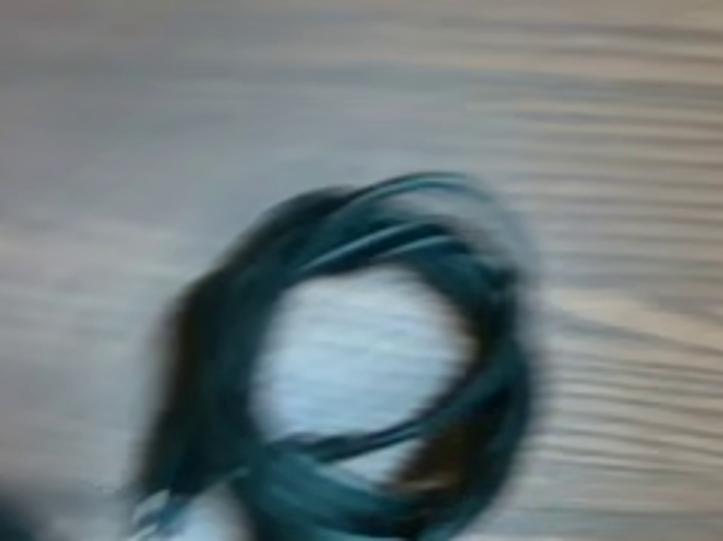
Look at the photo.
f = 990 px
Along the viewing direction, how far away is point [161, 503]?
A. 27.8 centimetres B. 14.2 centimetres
A.
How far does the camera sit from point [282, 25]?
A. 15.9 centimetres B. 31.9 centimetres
B.
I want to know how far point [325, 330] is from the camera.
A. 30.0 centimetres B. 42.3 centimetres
A.
